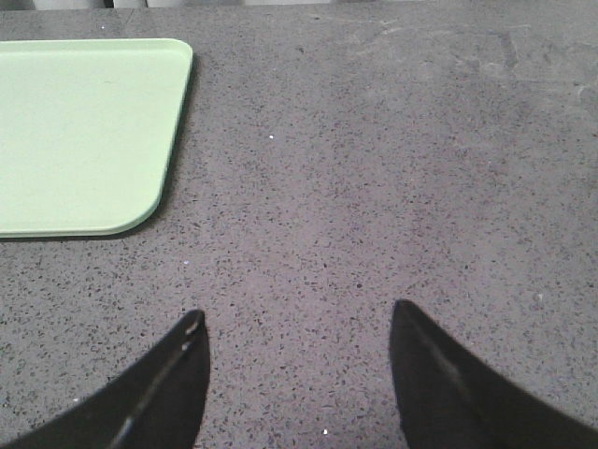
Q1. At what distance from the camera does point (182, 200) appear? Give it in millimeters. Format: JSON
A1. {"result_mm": 352}

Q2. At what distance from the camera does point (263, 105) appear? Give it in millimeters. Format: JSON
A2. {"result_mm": 435}

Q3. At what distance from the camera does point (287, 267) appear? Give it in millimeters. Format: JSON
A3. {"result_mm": 309}

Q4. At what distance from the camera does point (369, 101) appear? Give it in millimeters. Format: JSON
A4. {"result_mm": 436}

